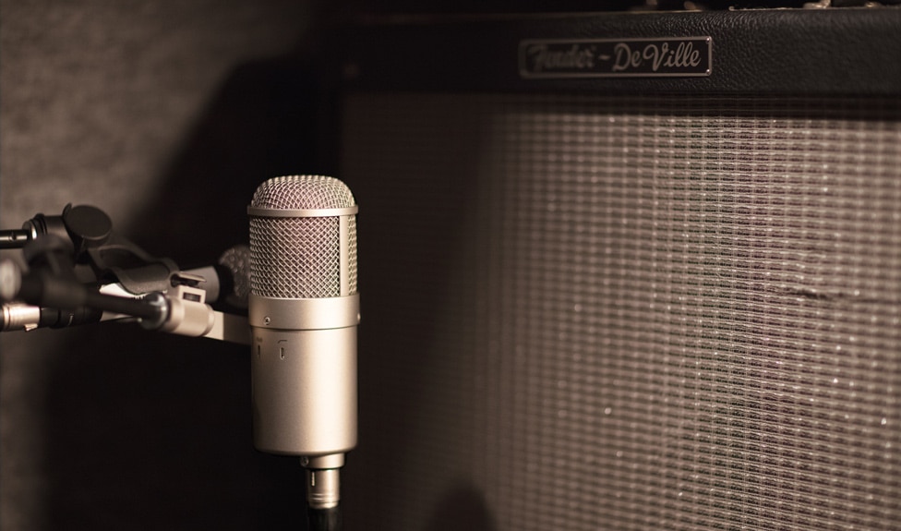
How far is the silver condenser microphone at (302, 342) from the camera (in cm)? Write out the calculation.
Edges: (304, 174), (310, 508)
Physical size parallel to the image plane ~ 18.3 cm
Size in the image = sqrt((310 - 304)**2 + (508 - 174)**2) = 334 px
Focal length ~ 2040 px
Depth = focal length * physical size / size in the image = 2040 * 18.3 / 334 = 111.8 cm
